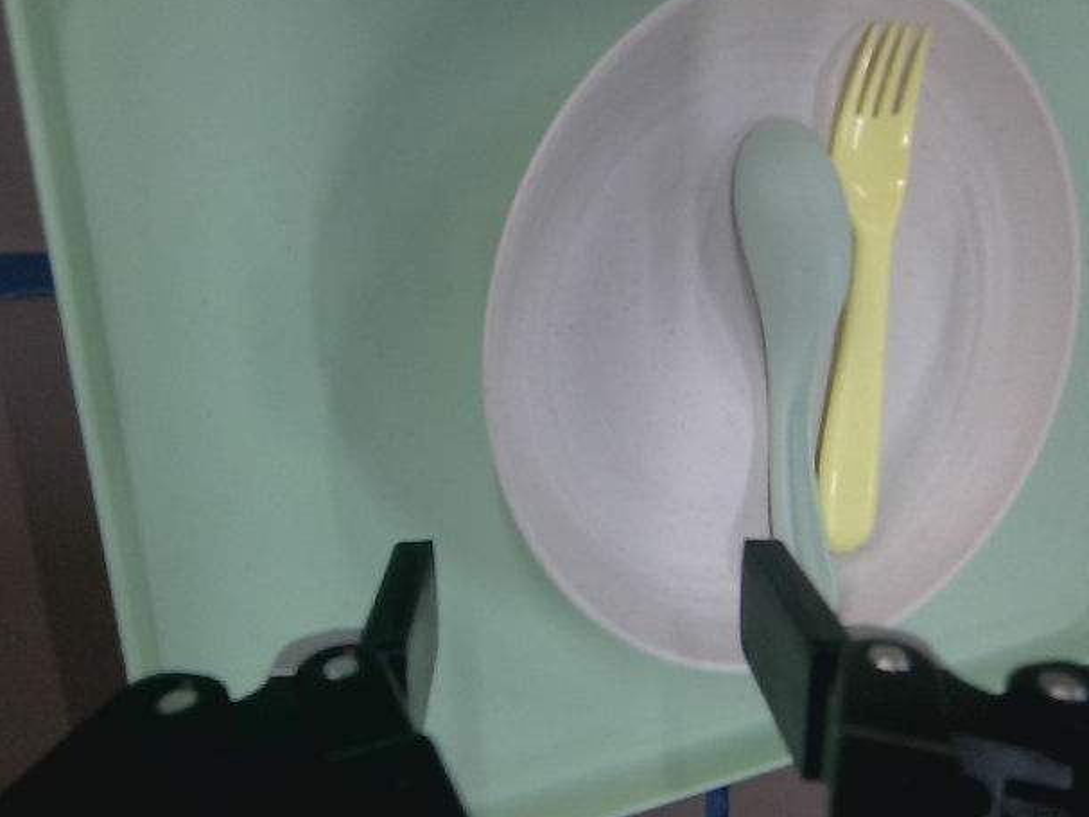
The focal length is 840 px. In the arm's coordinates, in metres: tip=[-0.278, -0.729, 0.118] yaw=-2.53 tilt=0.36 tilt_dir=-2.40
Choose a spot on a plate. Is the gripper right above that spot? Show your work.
Plate: pixel (625, 379)
Spot straight below the gripper: (479, 487)
Gap right in the image ≈ 0.045 m
Gap up in the image ≈ 0.027 m
Image right, in the arm's axes = (cos(yaw), sin(yaw)) = (cos(-2.53), sin(-2.53)) = (-0.819, -0.574)
Image up, in the arm's axes = (-sin(yaw), cos(yaw)) = (0.574, -0.819)
Move = gap right × image right + gap up × image up = 0.045 × (-0.819, -0.574) + 0.027 × (0.574, -0.819) = (-0.021, -0.048) m
Goal = tip + move = (-0.278, -0.729) + (-0.021, -0.048) = (-0.299, -0.777) m
Distance to move = √((-0.021)² + (-0.048)²) = 0.052 m
Lined up (within 0.02 m)? 0.052 ≥ 0.02, so no
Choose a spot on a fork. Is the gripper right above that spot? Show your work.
Fork: pixel (883, 83)
Spot straight below the gripper: (479, 487)
Gap right in the image ≈ 0.119 m
Gap up in the image ≈ 0.109 m
Image right, in the arm's axes = (cos(yaw), sin(yaw)) = (cos(-2.53), sin(-2.53)) = (-0.819, -0.574)
Image up, in the arm's axes = (-sin(yaw), cos(yaw)) = (0.574, -0.819)
Move = gap right × image right + gap up × image up = 0.119 × (-0.819, -0.574) + 0.109 × (0.574, -0.819) = (-0.035, -0.158) m
Goal = tip + move = (-0.278, -0.729) + (-0.035, -0.158) = (-0.313, -0.887) m
Distance to move = √((-0.035)² + (-0.158)²) = 0.162 m
Lined up (within 0.02 m)? 0.162 ≥ 0.02, so no
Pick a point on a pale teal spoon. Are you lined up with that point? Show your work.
Pale teal spoon: pixel (792, 214)
Spot straight below the gripper: (479, 487)
Gap right in the image ≈ 0.094 m
Gap up in the image ≈ 0.073 m
Image right, in the arm's axes = (cos(yaw), sin(yaw)) = (cos(-2.53), sin(-2.53)) = (-0.819, -0.574)
Image up, in the arm's axes = (-sin(yaw), cos(yaw)) = (0.574, -0.819)
Move = gap right × image right + gap up × image up = 0.094 × (-0.819, -0.574) + 0.073 × (0.574, -0.819) = (-0.035, -0.114) m
Goal = tip + move = (-0.278, -0.729) + (-0.035, -0.114) = (-0.313, -0.843) m
Distance to move = √((-0.035)² + (-0.114)²) = 0.119 m
Lined up (within 0.02 m)? 0.119 ≥ 0.02, so no
